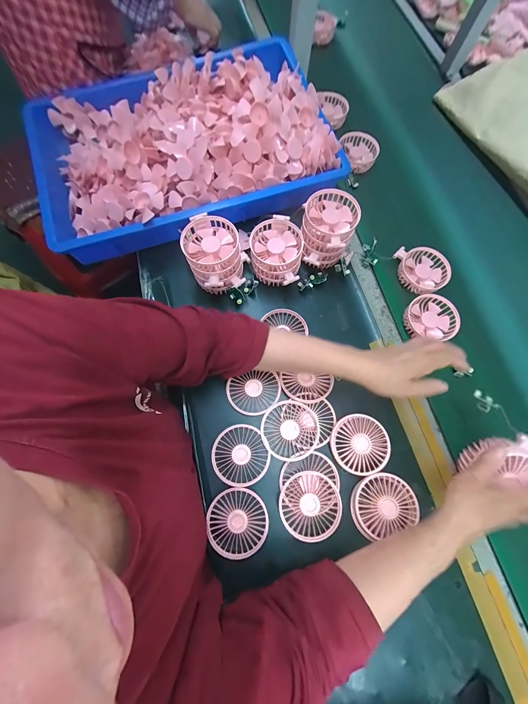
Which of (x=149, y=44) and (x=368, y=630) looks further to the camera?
(x=149, y=44)

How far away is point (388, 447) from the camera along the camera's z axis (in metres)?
0.408

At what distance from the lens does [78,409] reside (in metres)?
0.202

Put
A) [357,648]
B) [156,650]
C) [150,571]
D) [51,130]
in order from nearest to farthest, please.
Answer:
[156,650] → [150,571] → [357,648] → [51,130]

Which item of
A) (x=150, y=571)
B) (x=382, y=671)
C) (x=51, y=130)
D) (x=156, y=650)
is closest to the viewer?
(x=156, y=650)

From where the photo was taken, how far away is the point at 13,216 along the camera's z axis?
838mm

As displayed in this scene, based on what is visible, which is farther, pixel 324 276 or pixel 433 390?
pixel 324 276

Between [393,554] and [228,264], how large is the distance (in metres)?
0.451

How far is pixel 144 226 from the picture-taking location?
46.6 centimetres

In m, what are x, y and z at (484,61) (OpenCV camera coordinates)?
(0.593, -0.783, 0.722)

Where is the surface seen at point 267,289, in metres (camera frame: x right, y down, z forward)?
(0.007, -0.120, 0.512)

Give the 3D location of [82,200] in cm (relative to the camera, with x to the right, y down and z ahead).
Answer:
(-34.6, -29.0, 51.1)

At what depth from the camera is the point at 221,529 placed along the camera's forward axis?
0.390 meters

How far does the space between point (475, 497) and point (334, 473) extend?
169 mm

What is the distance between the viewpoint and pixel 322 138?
488 mm

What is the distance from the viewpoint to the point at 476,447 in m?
0.374

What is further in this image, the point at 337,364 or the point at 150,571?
the point at 337,364

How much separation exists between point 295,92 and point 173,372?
1.815 ft

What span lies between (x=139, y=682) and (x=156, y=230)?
542mm

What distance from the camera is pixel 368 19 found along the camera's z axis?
0.771 meters

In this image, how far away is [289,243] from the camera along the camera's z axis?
0.459m

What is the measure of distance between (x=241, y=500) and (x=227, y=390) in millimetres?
168

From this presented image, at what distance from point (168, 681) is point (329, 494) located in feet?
0.870
